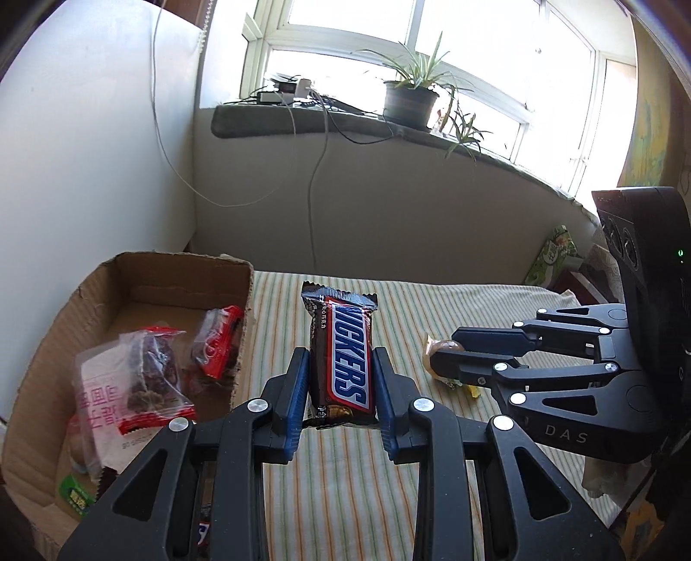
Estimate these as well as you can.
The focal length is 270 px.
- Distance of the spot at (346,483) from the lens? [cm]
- 14.6cm
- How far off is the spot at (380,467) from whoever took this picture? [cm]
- 15.9cm
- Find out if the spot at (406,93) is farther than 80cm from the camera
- no
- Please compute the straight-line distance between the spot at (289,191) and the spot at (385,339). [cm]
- 44.6cm
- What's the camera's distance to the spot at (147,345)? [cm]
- 12.7cm
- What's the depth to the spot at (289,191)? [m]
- 0.578m
